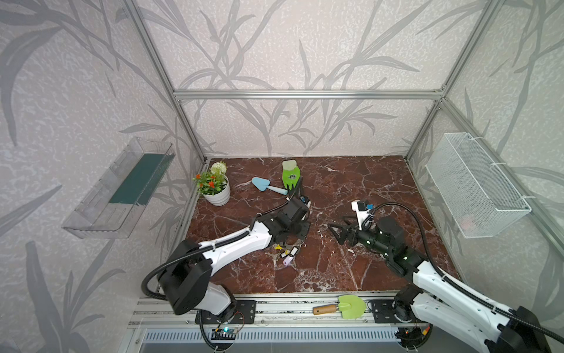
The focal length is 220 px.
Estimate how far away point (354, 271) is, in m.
0.843
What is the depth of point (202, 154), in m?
1.232
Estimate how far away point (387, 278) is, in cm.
83.1
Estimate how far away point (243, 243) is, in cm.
51.8
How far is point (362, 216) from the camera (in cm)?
68.6
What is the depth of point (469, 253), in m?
0.854
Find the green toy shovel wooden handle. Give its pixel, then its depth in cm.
(353, 304), 76.2 cm
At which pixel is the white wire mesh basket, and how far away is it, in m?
(479, 206), 0.778 m
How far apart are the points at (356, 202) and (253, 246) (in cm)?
34.4
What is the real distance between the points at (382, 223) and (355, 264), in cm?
33.7
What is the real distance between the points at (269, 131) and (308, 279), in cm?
72.6
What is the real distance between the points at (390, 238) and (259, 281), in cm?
51.4
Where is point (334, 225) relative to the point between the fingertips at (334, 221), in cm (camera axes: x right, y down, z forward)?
-1.0, 0.0, -6.0
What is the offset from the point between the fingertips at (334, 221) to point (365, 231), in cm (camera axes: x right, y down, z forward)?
8.3, 1.3, -8.5
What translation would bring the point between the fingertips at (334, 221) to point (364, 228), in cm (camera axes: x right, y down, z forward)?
7.8, 0.2, -9.3
